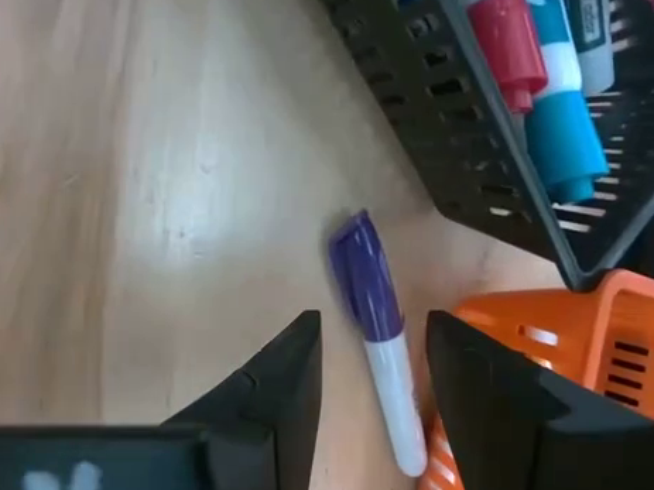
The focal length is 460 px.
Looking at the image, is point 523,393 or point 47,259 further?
point 47,259

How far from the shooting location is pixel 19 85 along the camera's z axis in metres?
0.097

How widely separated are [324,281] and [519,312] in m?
0.056

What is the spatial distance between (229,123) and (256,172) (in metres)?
0.014

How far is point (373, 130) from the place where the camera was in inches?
5.46

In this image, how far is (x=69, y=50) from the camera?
0.101 m

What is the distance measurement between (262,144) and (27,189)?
5.5 cm

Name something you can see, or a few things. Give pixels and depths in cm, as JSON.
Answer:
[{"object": "purple-capped white marker", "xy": [380, 341], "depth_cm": 13.3}]

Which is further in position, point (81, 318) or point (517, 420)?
point (81, 318)

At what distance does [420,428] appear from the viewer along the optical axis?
14.5 cm

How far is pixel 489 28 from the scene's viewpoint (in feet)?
0.365

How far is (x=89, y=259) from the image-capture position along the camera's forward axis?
0.105m

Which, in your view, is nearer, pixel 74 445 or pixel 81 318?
pixel 74 445

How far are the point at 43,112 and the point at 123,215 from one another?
0.027 m

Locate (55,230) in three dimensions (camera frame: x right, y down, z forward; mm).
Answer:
(-60, -3, 102)

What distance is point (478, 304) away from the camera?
0.147 metres

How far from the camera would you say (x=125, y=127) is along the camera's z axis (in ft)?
0.351

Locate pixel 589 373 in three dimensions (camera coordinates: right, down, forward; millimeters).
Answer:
(60, 29, 103)
